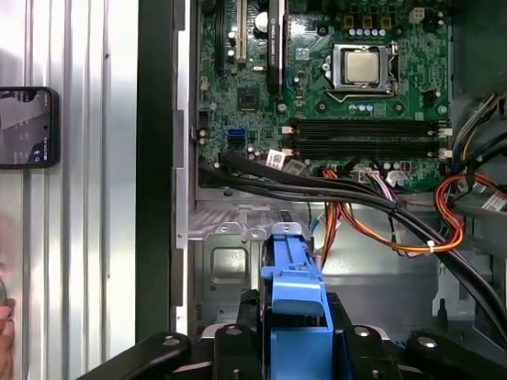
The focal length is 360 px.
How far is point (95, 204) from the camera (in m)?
0.37
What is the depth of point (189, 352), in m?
0.10
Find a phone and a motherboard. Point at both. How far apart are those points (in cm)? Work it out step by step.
Phone: pixel (16, 118), depth ≈ 35.7 cm
Motherboard: pixel (324, 33), depth ≈ 35.7 cm
Difference across the image ≈ 31.7 cm
Depth difference = 35.7 - 35.7 = 0.0 cm
Total distance = √(difference across the image² + depth difference²) = √(31.7² + 0.0²) = 31.7 cm
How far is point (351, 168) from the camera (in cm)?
34.3
